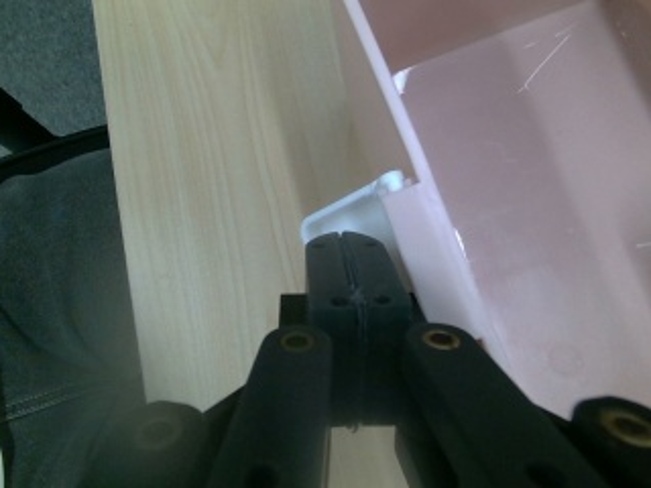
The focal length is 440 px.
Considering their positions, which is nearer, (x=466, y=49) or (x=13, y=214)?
(x=466, y=49)

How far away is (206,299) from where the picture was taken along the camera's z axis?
224mm

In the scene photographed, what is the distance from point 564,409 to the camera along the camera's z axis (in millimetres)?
196

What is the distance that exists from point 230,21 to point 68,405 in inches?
11.05

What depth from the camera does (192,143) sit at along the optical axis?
0.777ft

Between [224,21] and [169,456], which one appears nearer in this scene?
[169,456]

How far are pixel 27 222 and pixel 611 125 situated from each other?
367mm

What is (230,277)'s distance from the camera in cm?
22.4

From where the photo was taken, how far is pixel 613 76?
8.27 inches

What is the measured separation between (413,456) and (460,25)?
19.8 cm

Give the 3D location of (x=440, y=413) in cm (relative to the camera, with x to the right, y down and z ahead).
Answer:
(1.5, 2.3, 6.0)

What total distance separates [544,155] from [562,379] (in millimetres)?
101

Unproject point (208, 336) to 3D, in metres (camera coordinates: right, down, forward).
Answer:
(-0.059, 0.047, 0.221)

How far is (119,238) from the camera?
307 mm

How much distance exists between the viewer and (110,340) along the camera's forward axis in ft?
1.025

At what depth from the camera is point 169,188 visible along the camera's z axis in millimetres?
235
